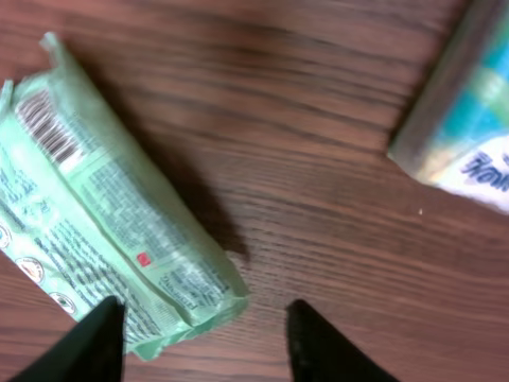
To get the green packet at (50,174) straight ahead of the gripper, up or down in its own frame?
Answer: up
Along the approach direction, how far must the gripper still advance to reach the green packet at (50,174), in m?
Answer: 0.038 metres
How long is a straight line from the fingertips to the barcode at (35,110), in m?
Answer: 0.088 metres
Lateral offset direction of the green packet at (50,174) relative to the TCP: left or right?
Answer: left
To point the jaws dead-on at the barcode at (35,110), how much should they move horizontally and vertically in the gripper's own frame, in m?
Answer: left by 0.061 metres, then up by 0.047 metres
